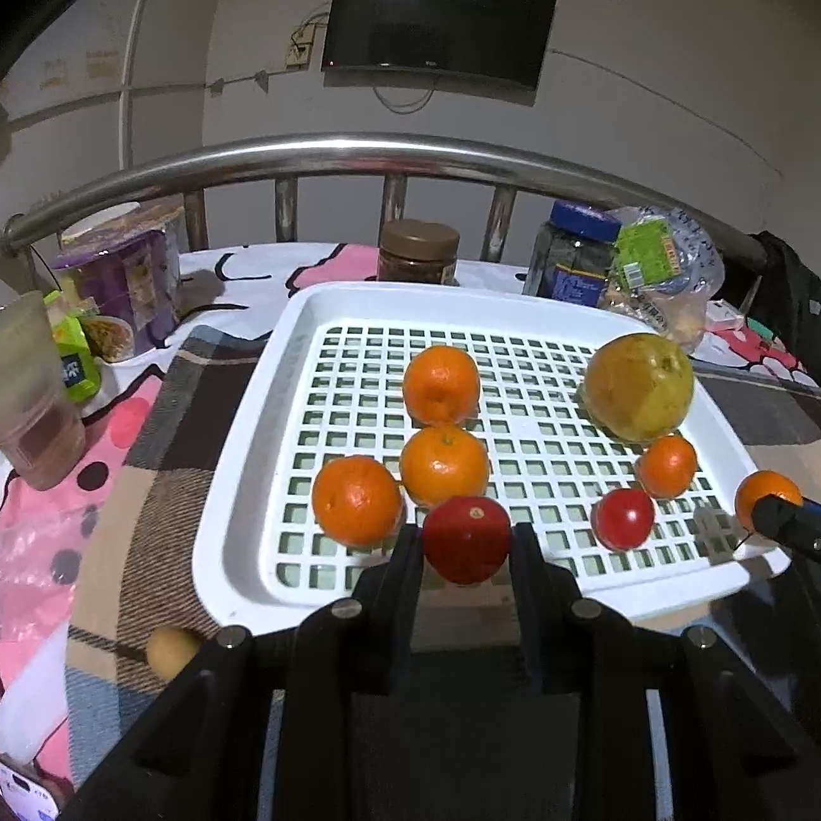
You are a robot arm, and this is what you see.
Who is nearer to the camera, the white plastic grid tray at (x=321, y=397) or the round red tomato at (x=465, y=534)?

The round red tomato.

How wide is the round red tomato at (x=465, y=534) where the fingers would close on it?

About 2.6 centimetres, judging by the image.

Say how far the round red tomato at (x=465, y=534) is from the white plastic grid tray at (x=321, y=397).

Close to 15.3 centimetres.

